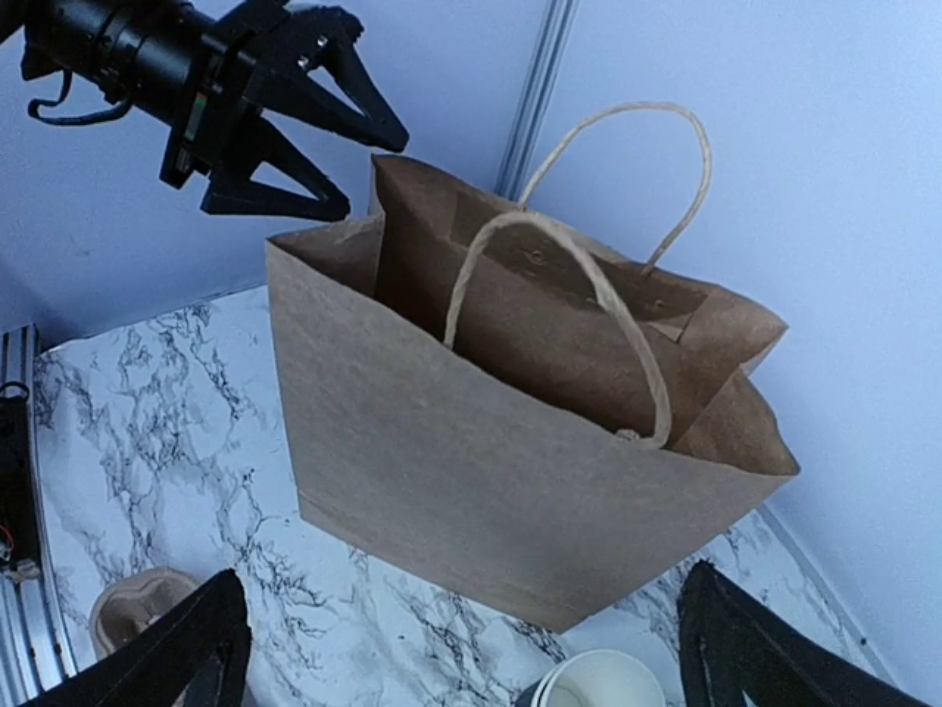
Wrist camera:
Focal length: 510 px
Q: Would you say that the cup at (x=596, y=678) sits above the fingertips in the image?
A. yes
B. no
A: B.
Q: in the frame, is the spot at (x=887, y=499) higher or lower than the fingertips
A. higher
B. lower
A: A.
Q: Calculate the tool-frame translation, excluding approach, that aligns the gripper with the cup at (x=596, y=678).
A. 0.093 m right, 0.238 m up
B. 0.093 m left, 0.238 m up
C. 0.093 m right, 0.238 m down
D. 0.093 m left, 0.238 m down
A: C.
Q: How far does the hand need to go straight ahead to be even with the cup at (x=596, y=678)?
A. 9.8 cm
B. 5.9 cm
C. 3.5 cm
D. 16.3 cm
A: A.
